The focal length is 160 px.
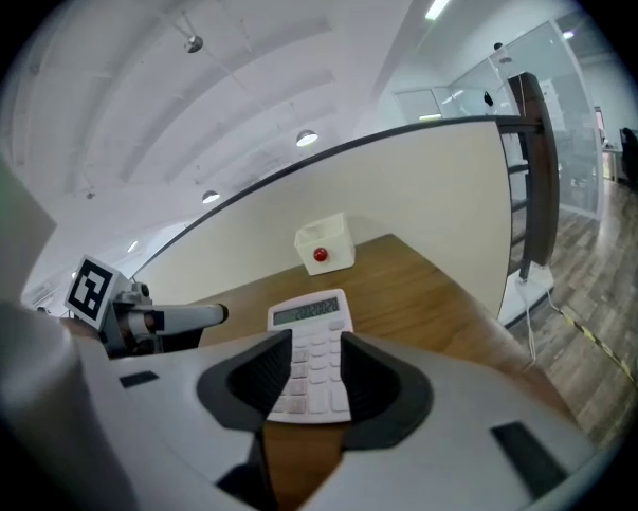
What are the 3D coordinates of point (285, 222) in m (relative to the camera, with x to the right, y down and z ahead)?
(-0.094, -0.091, 0.432)

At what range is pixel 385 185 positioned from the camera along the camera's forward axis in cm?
37.9

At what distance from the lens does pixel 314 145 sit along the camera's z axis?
11.810 ft

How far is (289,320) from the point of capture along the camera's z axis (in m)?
0.202

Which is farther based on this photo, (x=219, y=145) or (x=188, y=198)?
(x=188, y=198)

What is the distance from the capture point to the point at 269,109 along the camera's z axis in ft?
9.121

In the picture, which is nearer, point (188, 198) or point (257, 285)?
point (257, 285)

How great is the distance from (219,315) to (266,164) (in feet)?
15.062

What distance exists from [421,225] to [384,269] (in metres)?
0.236

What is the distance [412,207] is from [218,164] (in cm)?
477.8

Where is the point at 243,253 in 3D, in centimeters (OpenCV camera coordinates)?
(-23.7, -0.6, 47.6)

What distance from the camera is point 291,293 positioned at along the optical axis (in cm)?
34.1

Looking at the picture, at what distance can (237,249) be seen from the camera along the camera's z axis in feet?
1.548

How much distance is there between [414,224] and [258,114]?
4.343 meters

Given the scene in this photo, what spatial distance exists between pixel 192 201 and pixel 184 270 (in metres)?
5.167

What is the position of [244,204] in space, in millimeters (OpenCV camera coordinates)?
(-213, -145, 421)

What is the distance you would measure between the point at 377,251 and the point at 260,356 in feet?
1.117

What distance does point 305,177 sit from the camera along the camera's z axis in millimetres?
386

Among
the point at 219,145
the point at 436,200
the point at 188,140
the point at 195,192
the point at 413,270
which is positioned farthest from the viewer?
the point at 195,192

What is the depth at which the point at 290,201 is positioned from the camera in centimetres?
41.0

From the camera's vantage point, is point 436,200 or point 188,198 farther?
point 188,198

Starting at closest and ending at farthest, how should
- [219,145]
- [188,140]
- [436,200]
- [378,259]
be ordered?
[378,259] < [436,200] < [188,140] < [219,145]

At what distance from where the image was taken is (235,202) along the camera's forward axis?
16.52 inches
